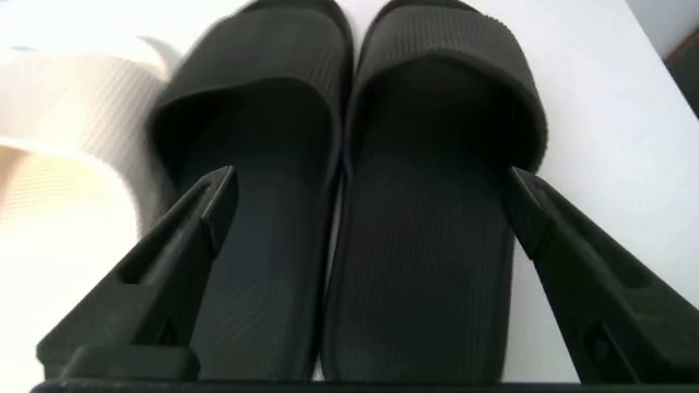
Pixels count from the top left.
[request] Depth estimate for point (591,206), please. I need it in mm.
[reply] 214 millimeters or so.
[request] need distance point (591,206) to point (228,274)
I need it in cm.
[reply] It's about 21.3 centimeters.
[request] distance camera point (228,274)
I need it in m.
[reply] I'd say 0.183 meters.
